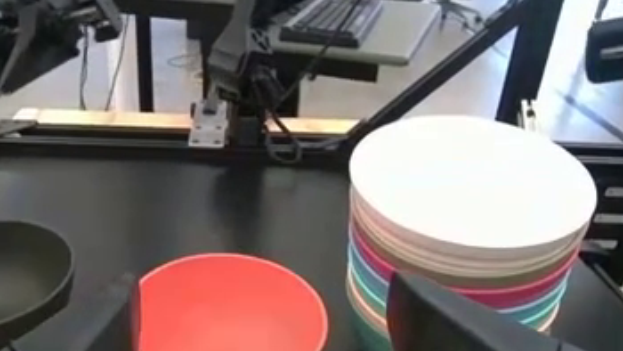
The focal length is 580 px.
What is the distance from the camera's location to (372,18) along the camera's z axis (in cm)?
134.6

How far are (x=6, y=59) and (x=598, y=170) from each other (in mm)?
802

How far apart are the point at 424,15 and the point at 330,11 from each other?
0.24 m

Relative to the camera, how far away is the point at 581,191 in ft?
1.26

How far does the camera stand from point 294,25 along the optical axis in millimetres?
1223

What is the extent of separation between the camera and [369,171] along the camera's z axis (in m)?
0.40

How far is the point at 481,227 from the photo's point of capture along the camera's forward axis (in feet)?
1.20

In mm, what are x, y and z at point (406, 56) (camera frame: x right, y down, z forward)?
(174, -225, 1149)

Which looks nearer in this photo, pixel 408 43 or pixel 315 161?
pixel 315 161

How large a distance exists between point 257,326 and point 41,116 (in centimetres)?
61.8

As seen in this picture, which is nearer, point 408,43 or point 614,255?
point 614,255

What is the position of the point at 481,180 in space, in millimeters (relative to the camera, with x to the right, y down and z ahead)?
(108, 4, 399)

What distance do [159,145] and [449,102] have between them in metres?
3.16

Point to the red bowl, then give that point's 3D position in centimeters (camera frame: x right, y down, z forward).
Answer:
(230,330), at (-6.8, 12.9, 47.1)

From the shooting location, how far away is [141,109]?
7.121ft

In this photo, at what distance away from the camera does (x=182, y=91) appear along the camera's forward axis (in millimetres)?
3285

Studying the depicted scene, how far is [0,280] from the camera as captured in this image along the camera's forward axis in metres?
0.47

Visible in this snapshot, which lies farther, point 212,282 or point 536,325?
point 212,282
